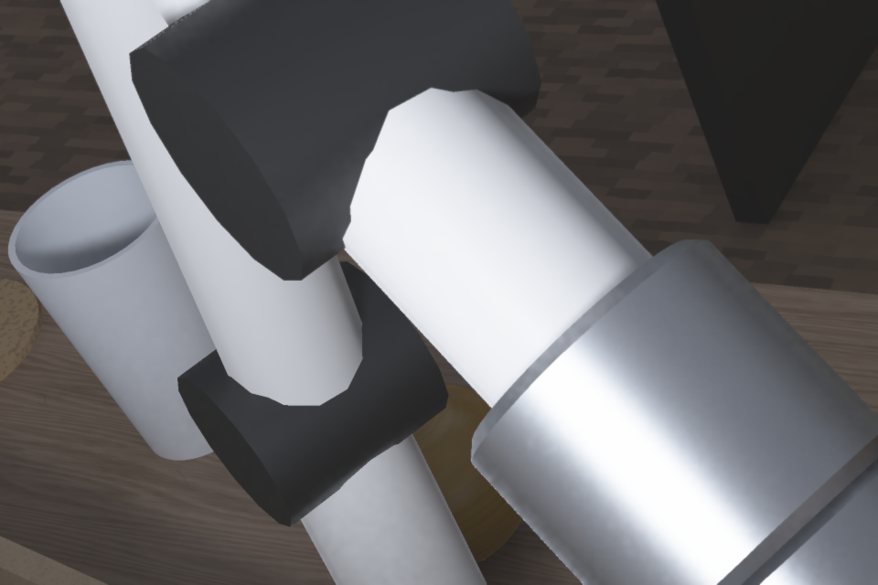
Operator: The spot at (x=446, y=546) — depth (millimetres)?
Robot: 781
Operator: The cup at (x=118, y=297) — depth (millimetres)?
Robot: 971
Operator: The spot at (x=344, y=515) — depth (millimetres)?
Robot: 757
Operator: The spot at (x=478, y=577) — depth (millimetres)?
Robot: 801
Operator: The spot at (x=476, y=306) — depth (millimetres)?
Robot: 471
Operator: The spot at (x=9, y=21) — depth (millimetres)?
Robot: 3439
